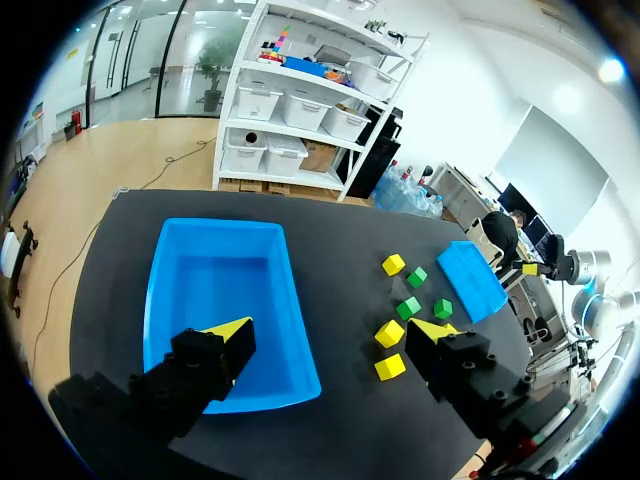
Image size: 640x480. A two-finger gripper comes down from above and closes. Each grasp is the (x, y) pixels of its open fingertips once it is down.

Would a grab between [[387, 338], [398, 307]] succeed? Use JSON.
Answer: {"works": false, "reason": "finger_hits_object"}

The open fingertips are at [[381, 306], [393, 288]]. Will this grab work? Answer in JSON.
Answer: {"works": false, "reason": "misses"}

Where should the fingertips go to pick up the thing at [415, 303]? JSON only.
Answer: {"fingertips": [[401, 298], [408, 323]]}

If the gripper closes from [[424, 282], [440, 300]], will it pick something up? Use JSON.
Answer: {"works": false, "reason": "misses"}

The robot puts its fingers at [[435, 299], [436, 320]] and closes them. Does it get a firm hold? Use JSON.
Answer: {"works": true}

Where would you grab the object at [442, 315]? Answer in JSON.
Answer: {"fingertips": [[432, 301], [447, 320]]}

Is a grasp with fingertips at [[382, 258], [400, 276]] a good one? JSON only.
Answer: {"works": true}

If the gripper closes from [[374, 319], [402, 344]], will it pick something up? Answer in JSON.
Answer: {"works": true}

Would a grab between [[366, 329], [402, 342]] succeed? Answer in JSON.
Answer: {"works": true}

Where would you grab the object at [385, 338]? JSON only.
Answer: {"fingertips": [[374, 325], [396, 346]]}

